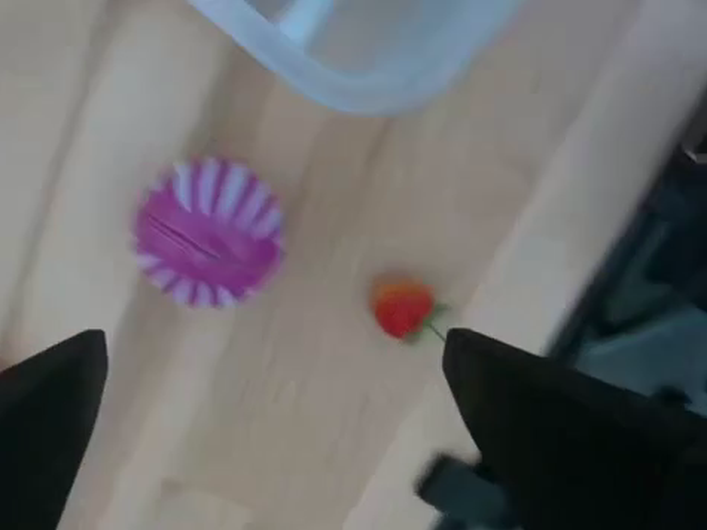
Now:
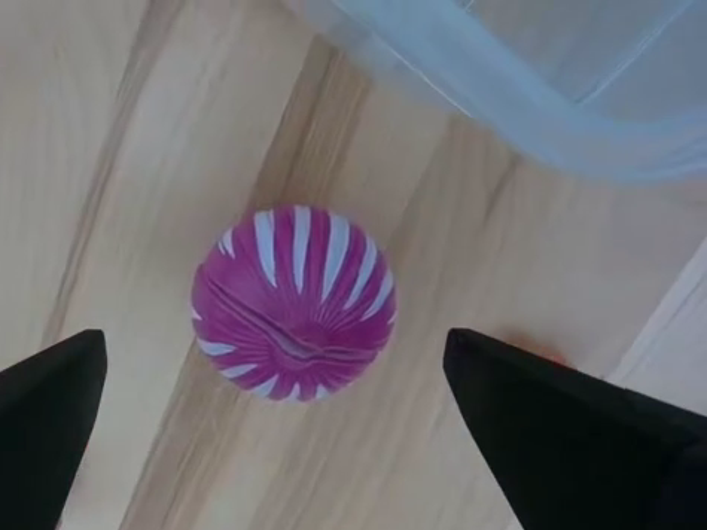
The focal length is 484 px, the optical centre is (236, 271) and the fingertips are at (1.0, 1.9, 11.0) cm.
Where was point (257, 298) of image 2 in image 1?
[177, 220]
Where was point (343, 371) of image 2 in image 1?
[244, 280]
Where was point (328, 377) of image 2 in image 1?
[232, 284]
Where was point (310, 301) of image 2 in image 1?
[213, 223]
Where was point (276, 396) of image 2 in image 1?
[194, 301]
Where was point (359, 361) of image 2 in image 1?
[253, 271]
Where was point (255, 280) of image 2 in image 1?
[173, 207]
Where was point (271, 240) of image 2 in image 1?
[186, 180]
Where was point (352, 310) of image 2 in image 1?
[247, 231]
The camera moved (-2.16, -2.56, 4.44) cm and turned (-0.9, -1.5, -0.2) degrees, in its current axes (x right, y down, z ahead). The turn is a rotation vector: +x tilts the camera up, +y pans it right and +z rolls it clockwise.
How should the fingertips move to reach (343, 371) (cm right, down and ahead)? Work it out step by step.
Match in image 1: (244, 280)
Lens distortion: small
With the camera's turn undone = (244, 280) rotated by (0.9, 1.5, 0.2) degrees = (257, 272)
Parallax in y = 272 - 371 = -99 px
Pixels from centre = 272 - 271 = 1 px
Depth = (focal length × move down - pixels from centre × move ahead) / parallax = (484 × (-2.56) - 1 × 4.44) / (-99) = (-1239.04 - 4.44) / (-99) = -1243.48 / (-99) = 12.6 cm
Right of the camera = (x - centre x) × depth / focal length = (343 - 236) × 12.6 / 484 = 2.8 cm
Down from the camera = (y - centre y) × depth / focal length = (371 - 271) × 12.6 / 484 = 2.6 cm
From the fingertips = (right, down, depth) - fingertips = (2.8, 2.6, 12.6) - (1.0, 1.9, 11.0) = (1.8, 0.7, 1.6) cm
Would closing now pinch that exact spot? maybe
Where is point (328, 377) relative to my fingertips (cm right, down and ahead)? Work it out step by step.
Match in image 1: (232, 284)
Lens distortion: small
With the camera's turn undone = (232, 284) rotated by (0.9, 1.5, 0.2) degrees = (245, 276)
Parallax in y = 276 - 377 = -101 px
Pixels from centre = 276 - 271 = 5 px
Depth = (focal length × move down - pixels from centre × move ahead) / parallax = (484 × (-2.56) - 5 × 4.44) / (-101) = (-1239.04 - 22.2) / (-101) = -1261.24 / (-101) = 12.5 cm
Right of the camera = (x - centre x) × depth / focal length = (328 - 236) × 12.5 / 484 = 2.4 cm
Down from the camera = (y - centre y) × depth / focal length = (377 - 271) × 12.5 / 484 = 2.7 cm
From the fingertips = (right, down, depth) - fingertips = (2.4, 2.7, 12.5) - (1.0, 1.9, 11.0) = (1.4, 0.8, 1.5) cm
Would closing now pinch that exact spot? maybe
